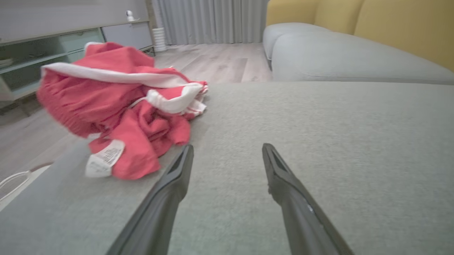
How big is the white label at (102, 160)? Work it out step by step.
Actual span ≈ 4.4 cm
Edges: (94, 177), (113, 140)
Span in pixels = √((113 − 94)² + (177 − 140)²) = 42 px
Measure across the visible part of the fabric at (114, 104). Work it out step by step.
Actual span ≈ 14.3 cm
Edges: (92, 152), (140, 52)
Span in pixels = √((140 − 92)² + (152 − 52)²) = 111 px
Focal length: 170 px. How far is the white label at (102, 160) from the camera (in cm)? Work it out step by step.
Depth = focal length × actual span ÷ span in pixels = 170 × 4.4 ÷ 42 = 17.8 cm
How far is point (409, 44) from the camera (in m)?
0.786
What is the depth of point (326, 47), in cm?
76.5
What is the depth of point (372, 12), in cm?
109.6
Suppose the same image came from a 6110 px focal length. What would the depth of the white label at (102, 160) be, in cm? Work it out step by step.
Depth = focal length × actual span ÷ span in pixels = 6110 × 4.4 ÷ 42 = 640.1 cm
